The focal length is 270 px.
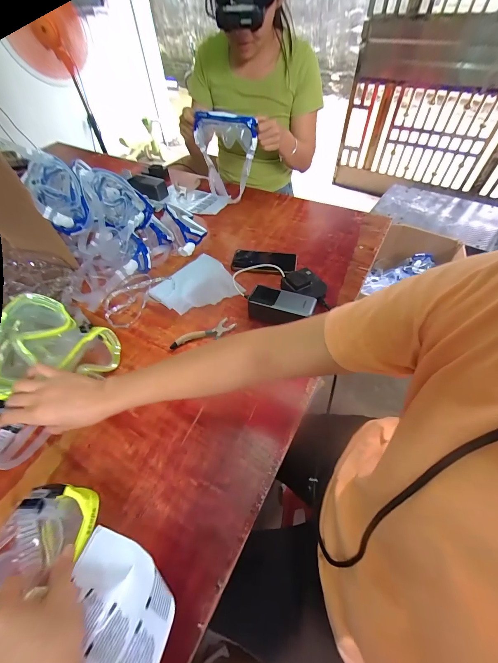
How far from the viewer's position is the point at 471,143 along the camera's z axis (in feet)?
5.798

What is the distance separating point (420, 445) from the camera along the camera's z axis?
21.3cm

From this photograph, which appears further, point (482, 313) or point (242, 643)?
point (242, 643)

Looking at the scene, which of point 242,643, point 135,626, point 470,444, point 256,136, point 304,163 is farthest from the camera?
point 304,163

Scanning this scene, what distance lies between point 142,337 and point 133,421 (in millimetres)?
178

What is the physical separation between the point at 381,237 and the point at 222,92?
0.702m

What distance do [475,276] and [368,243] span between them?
564mm

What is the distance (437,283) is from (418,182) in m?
2.507

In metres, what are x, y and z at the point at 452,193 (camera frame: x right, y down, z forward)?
(1.514, -1.028, 1.984)

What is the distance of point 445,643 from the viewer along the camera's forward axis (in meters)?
0.170

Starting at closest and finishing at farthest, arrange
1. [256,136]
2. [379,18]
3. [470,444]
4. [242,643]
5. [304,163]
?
[470,444] < [242,643] < [256,136] < [304,163] < [379,18]

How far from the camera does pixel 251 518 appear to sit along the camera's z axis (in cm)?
34.8

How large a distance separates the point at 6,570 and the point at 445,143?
2759 mm

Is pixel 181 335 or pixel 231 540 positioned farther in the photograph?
pixel 181 335

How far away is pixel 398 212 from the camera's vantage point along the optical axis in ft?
5.724

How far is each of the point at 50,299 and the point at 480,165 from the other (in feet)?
8.704

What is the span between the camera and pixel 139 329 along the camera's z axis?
1.836 ft

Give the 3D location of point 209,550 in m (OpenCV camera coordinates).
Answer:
(-0.049, 0.271, 0.328)

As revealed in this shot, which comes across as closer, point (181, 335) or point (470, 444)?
point (470, 444)

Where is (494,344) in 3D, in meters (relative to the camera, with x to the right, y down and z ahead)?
(0.164, 0.009, 0.178)

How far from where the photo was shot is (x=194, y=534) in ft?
1.113

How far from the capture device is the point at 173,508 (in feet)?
1.180

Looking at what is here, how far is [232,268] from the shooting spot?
65.0 centimetres
